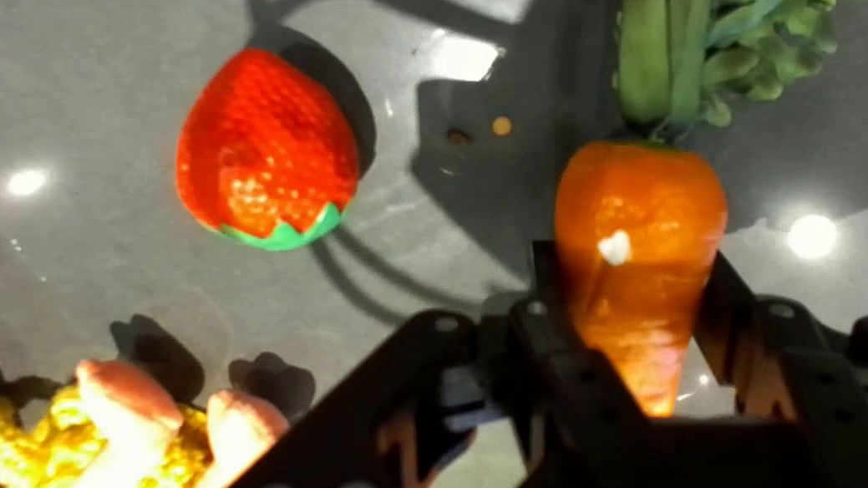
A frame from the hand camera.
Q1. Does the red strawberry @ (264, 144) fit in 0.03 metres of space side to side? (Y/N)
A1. N

